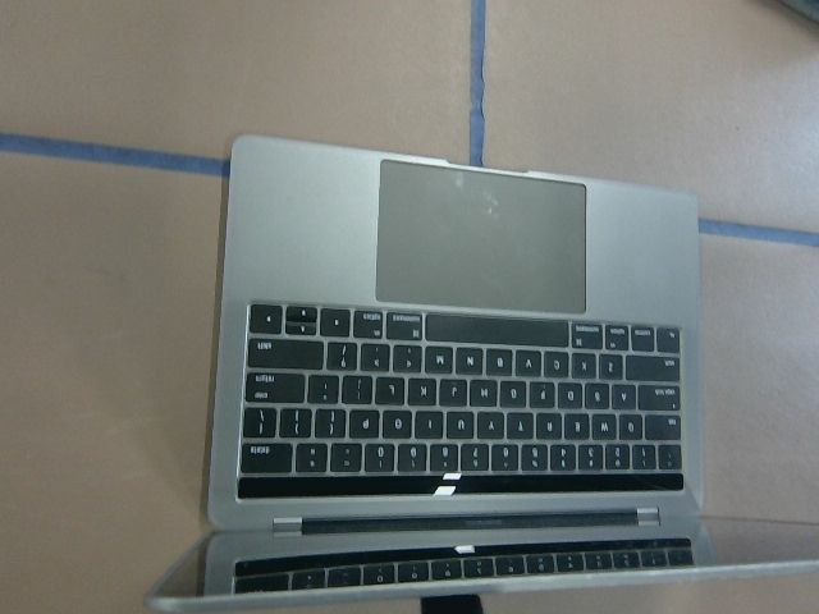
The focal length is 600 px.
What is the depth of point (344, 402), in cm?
33.4
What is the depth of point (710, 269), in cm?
41.5
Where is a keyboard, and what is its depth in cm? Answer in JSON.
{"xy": [367, 402], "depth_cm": 33.7}
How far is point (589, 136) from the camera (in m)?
0.40
